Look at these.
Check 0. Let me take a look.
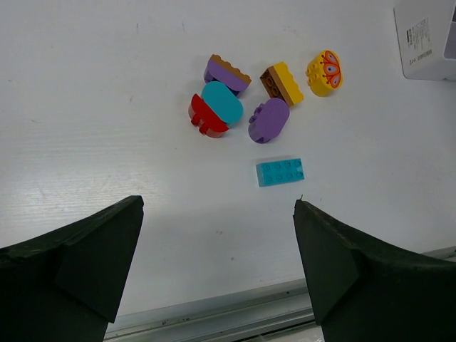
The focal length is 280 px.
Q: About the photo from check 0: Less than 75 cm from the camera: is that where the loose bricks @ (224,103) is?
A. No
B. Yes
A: B
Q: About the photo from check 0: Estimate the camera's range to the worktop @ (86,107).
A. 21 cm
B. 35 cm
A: B
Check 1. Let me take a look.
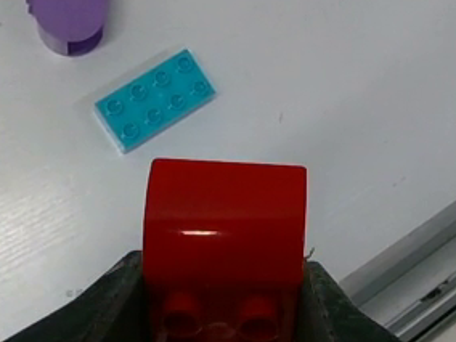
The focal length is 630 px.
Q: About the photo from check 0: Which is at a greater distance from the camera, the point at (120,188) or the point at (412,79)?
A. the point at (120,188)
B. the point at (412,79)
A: B
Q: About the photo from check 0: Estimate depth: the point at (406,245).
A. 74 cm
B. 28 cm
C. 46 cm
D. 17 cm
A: C
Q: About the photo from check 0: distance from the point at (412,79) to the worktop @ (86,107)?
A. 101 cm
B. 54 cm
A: B
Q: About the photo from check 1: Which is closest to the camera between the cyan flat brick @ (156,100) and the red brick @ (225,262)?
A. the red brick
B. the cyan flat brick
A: A
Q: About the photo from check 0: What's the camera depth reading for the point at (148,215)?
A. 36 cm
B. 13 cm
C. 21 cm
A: A
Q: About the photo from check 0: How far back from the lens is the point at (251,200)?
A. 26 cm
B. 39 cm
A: B
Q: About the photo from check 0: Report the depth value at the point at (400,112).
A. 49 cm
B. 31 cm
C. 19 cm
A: A
